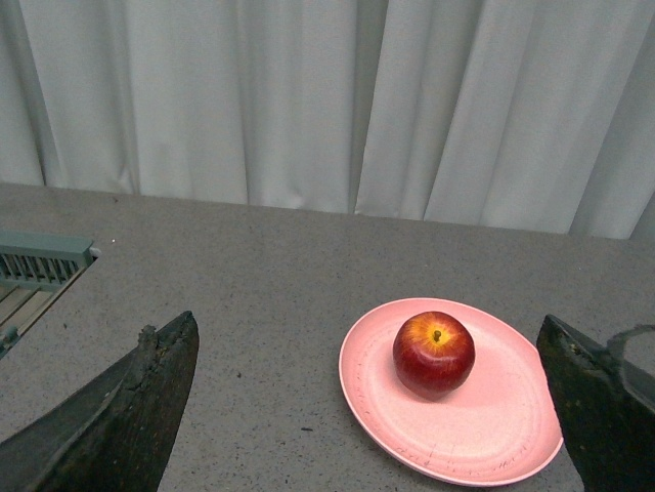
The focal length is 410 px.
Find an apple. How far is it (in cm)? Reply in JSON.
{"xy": [432, 354], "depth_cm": 38.5}
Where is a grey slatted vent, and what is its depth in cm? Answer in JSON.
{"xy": [36, 267], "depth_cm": 63.6}
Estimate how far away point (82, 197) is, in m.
0.76
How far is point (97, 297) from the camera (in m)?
0.53
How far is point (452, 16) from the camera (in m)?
0.58
